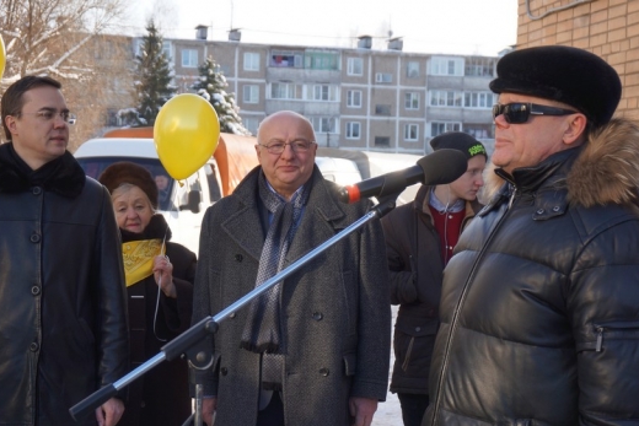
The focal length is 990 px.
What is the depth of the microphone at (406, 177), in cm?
295.7
